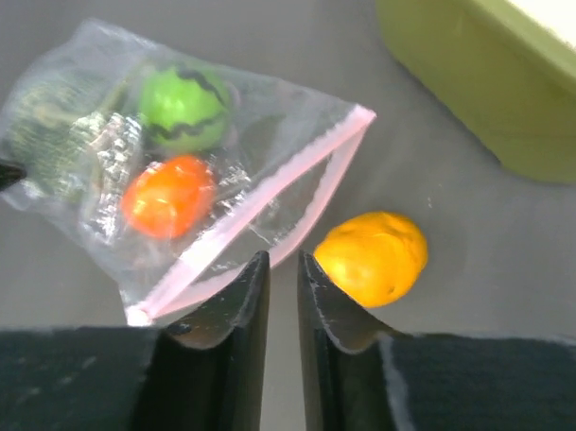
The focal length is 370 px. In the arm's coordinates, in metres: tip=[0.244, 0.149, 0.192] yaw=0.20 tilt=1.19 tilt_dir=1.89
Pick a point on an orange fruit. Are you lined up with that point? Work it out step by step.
Orange fruit: at (373, 255)
Where the gripper would land if it went straight down: (344, 290)
Offset right in the image ≈ 0.030 m
Offset up in the image ≈ 0.017 m
Image right, in the arm's axes = (cos(yaw), sin(yaw)) = (cos(0.20), sin(0.20)) = (0.980, 0.199)
Image up, in the arm's axes = (-sin(yaw), cos(yaw)) = (-0.199, 0.980)
Move = offset right × image right + offset up × image up = 0.030 × (0.980, 0.199) + 0.017 × (-0.199, 0.980) = (0.026, 0.023) m
Goal = tip + move = (0.244, 0.149) + (0.026, 0.023) = (0.270, 0.172) m
Length of the move = √(0.026² + 0.023²) = 0.035 m
Lined up (within 0.02 m)? 0.035 ≥ 0.02, so no
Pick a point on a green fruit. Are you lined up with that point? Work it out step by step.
Green fruit: at (183, 105)
Where the gripper would land if it went straight down: (344, 290)
Offset right in the image ≈ -0.108 m
Offset up in the image ≈ 0.139 m
Image right, in the arm's axes = (cos(yaw), sin(yaw)) = (cos(0.20), sin(0.20)) = (0.980, 0.199)
Image up, in the arm's axes = (-sin(yaw), cos(yaw)) = (-0.199, 0.980)
Move = offset right × image right + offset up × image up = -0.108 × (0.980, 0.199) + 0.139 × (-0.199, 0.980) = (-0.134, 0.115) m
Goal = tip + move = (0.244, 0.149) + (-0.134, 0.115) = (0.110, 0.264) m
Length of the move = √((-0.134)² + 0.115²) = 0.177 m
Lined up (within 0.02 m)? 0.177 ≥ 0.02, so no
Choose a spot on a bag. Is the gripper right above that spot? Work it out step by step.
Bag: at (165, 135)
Where the gripper would land if it went straight down: (344, 290)
Offset right in the image ≈ -0.121 m
Offset up in the image ≈ 0.113 m
Image right, in the arm's axes = (cos(yaw), sin(yaw)) = (cos(0.20), sin(0.20)) = (0.980, 0.199)
Image up, in the arm's axes = (-sin(yaw), cos(yaw)) = (-0.199, 0.980)
Move = offset right × image right + offset up × image up = -0.121 × (0.980, 0.199) + 0.113 × (-0.199, 0.980) = (-0.141, 0.087) m
Goal = tip + move = (0.244, 0.149) + (-0.141, 0.087) = (0.103, 0.236) m
Length of the move = √((-0.141)² + 0.087²) = 0.166 m
Lined up (within 0.02 m)? 0.166 ≥ 0.02, so no
